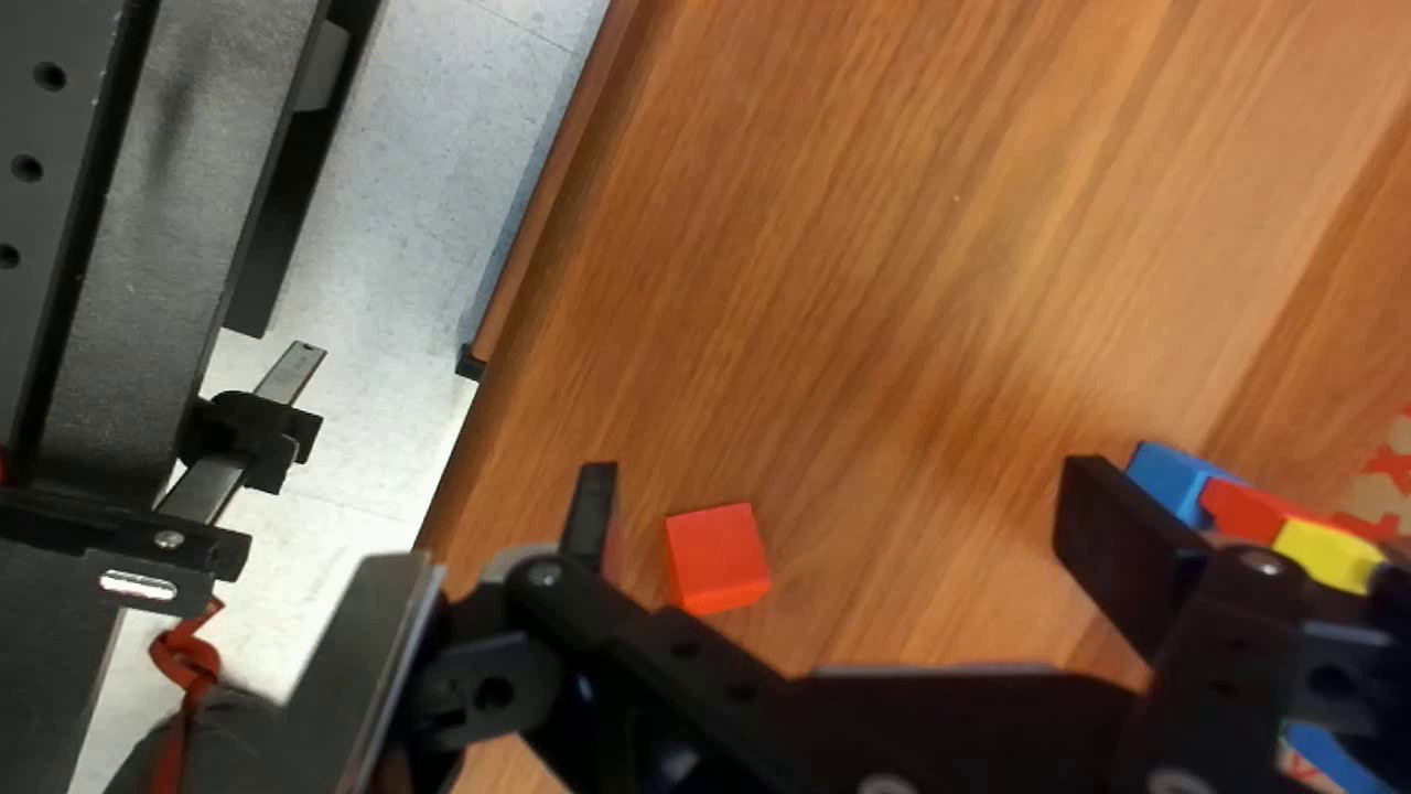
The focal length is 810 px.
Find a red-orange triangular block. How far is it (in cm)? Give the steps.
Location: (715, 557)
Edges: (705, 508), (726, 611)
Apparent size = √((726 − 705)² + (611 − 508)²) = 105 px
Physical size ≈ 3.3 cm
Depth = focal length × physical size ÷ apparent size = 810 × 3.3 ÷ 105 = 25.5 cm
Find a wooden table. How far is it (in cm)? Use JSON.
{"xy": [882, 277], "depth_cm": 25.0}
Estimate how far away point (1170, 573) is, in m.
0.121
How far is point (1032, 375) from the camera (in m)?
0.280
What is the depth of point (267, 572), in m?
0.974
